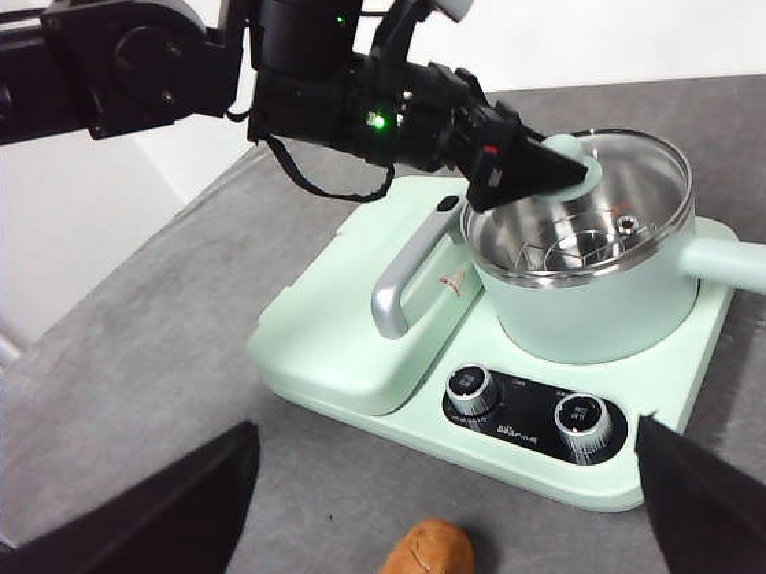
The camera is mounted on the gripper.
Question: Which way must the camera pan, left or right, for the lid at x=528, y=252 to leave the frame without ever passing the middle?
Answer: Left

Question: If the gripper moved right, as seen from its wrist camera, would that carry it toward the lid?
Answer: Yes

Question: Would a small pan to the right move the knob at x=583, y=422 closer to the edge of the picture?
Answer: No

